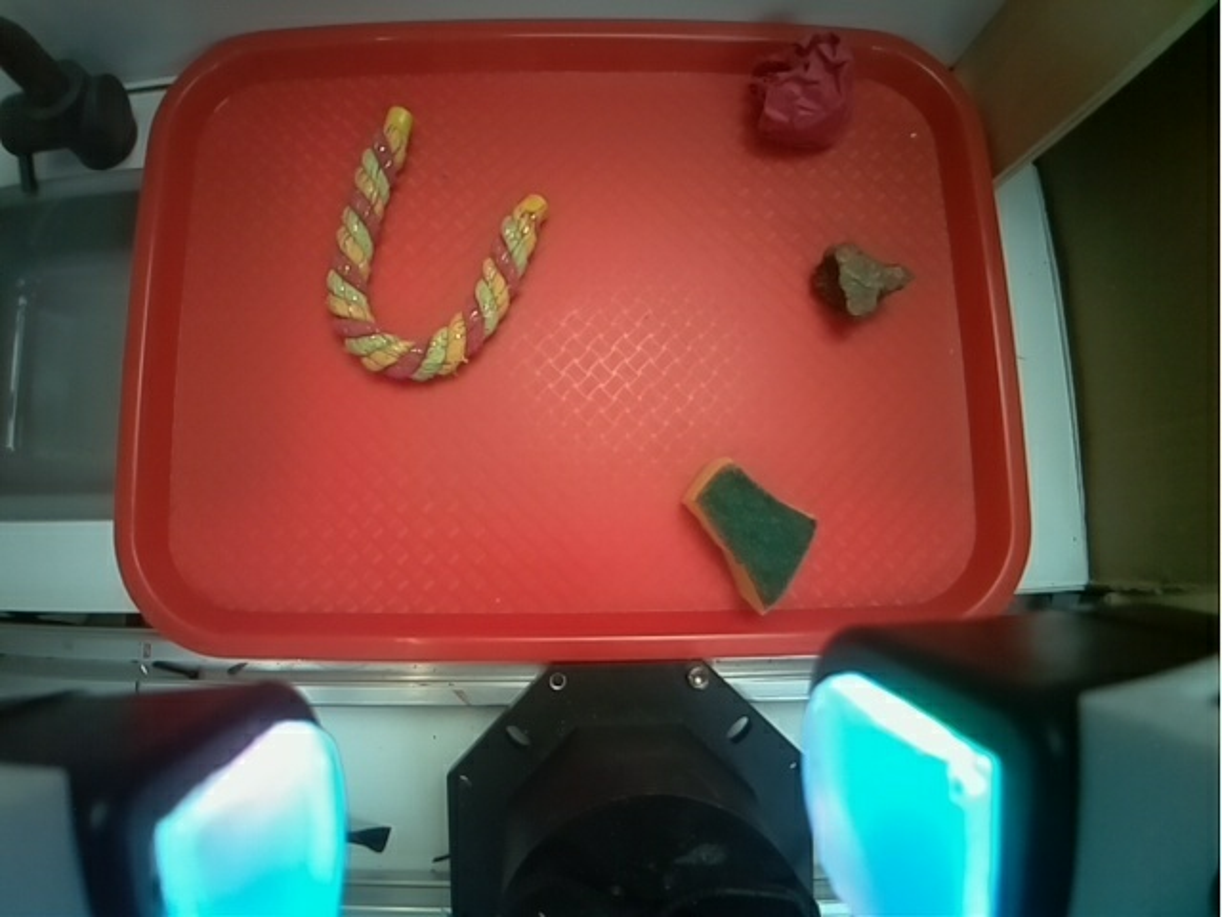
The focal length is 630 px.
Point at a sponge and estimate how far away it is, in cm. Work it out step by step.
Location: (751, 532)
Endpoints: (685, 495), (797, 572)
Size in the image = √((797 - 685)² + (572 - 495)²) = 136 px
Real size ≈ 5.7 cm
Depth = focal length · real size / size in the image = 630 · 5.7 / 136 = 26.4 cm
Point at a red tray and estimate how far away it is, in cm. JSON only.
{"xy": [573, 631], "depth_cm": 28.0}
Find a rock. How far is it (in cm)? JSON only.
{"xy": [860, 279], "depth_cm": 27.8}
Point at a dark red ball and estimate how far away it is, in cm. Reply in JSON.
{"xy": [804, 90], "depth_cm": 27.9}
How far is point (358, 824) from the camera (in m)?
0.28
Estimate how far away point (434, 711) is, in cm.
28.5
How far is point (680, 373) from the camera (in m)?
0.30
